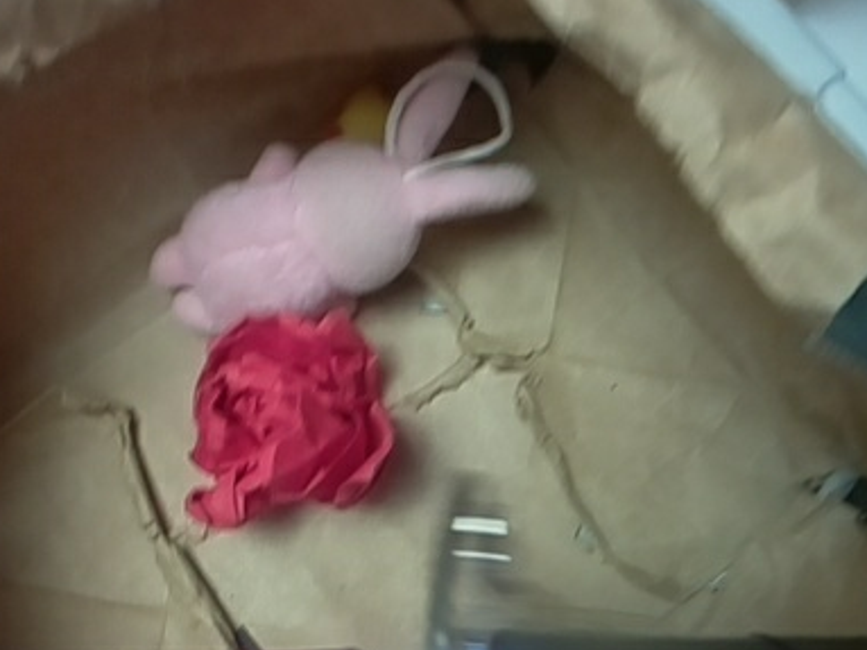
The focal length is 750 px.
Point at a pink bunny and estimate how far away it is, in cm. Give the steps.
Location: (297, 236)
Endpoints: (310, 151), (378, 286)
Size in the image = √((378 - 310)² + (286 - 151)²) = 151 px
True size ≈ 3.8 cm
Depth = focal length · true size / size in the image = 750 · 3.8 / 151 = 18.9 cm
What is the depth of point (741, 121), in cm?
10.3
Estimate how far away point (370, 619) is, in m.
0.21
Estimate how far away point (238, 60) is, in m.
0.18
